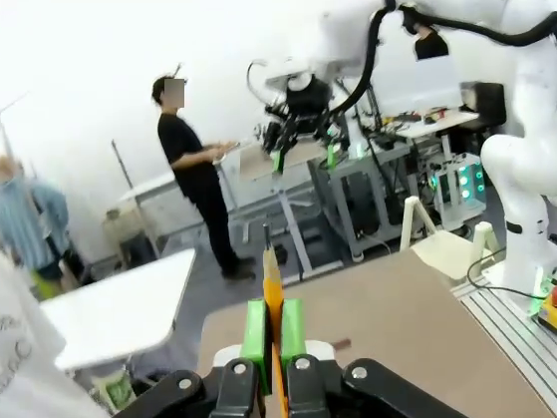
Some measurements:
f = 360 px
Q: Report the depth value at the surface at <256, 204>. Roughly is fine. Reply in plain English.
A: The surface at <256, 204> sits about 4.5 m away.
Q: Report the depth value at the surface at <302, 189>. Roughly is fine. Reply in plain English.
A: The surface at <302, 189> sits about 4.4 m away.
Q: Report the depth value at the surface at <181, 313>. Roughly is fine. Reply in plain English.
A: The surface at <181, 313> sits about 2.8 m away.
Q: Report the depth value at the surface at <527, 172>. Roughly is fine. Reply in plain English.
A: The surface at <527, 172> sits about 0.6 m away.
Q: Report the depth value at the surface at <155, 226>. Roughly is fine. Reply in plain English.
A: The surface at <155, 226> sits about 4.3 m away.
